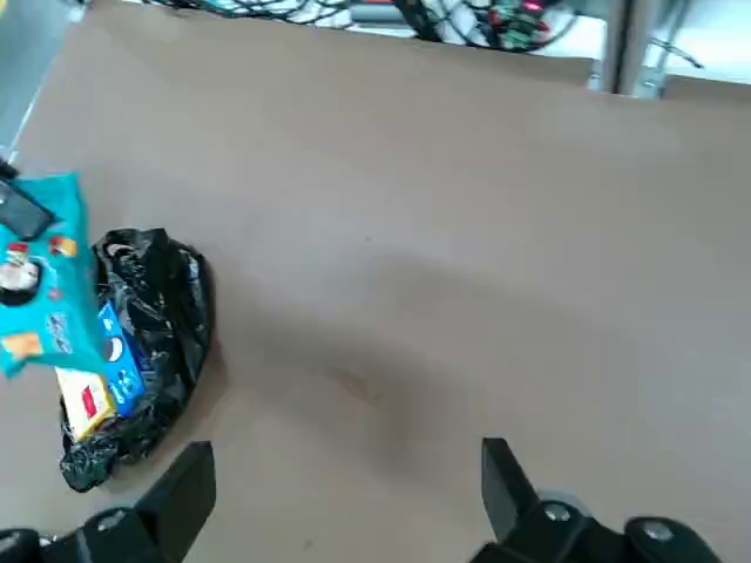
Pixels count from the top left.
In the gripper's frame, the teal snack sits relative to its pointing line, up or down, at 0.022m up.
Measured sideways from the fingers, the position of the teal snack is 0.246m to the left.
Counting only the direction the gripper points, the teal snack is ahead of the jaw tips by 0.195m.
